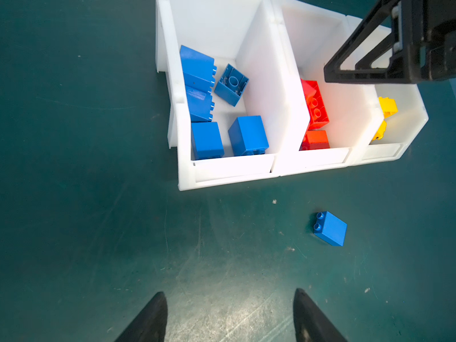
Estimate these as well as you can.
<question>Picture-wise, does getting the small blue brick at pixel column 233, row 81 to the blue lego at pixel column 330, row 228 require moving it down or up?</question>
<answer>Down</answer>
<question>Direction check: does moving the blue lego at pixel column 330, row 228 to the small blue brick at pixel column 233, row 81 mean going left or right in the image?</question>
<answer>Left</answer>
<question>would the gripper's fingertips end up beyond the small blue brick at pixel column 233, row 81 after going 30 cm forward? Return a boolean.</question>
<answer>True</answer>
